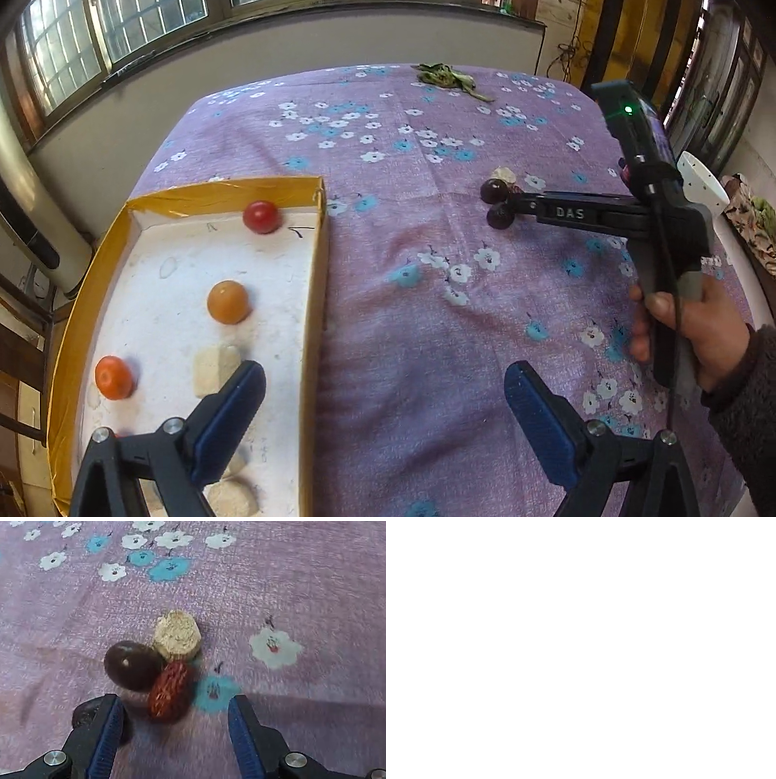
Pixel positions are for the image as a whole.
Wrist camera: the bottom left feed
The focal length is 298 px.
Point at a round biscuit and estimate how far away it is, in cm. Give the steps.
Pixel: (177, 635)
Opposite edges: (153, 635), (201, 635)
Size in pixels = 201 - 153 = 48 px
True size ≈ 2.3 cm
Distance from the camera = focal length * true size / size in pixels = 298 * 2.3 / 48 = 14.3 cm
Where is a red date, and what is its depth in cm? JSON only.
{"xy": [170, 690], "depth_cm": 12.7}
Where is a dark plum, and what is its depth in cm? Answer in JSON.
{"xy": [134, 666], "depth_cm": 13.4}
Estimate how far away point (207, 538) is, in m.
0.205
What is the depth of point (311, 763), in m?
0.073
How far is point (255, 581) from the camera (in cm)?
17.4
